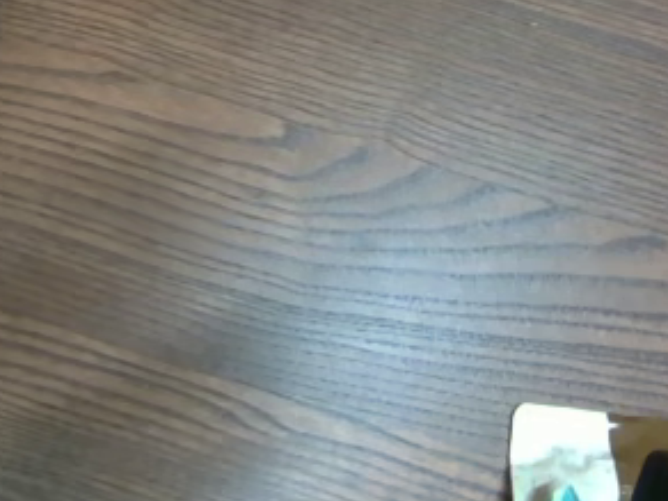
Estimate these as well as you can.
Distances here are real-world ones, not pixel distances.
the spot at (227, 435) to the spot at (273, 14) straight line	0.20 m.
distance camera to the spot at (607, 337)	0.37 m.
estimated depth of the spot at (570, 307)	0.37 m.
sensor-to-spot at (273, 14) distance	0.36 m.
